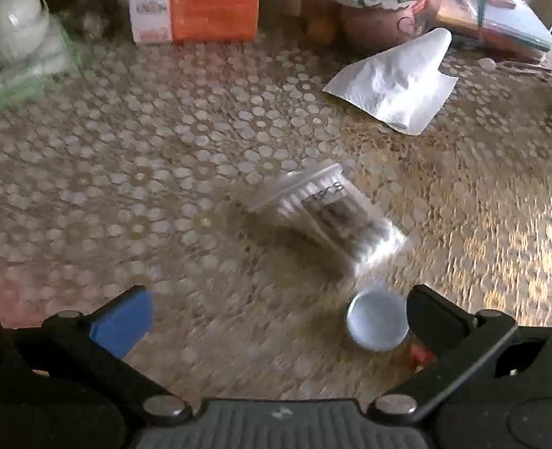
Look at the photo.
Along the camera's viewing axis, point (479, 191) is 30.8 cm out.
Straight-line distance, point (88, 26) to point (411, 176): 36.7 cm.
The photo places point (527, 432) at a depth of 4.7 cm.
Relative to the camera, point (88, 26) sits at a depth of 36.0 cm.
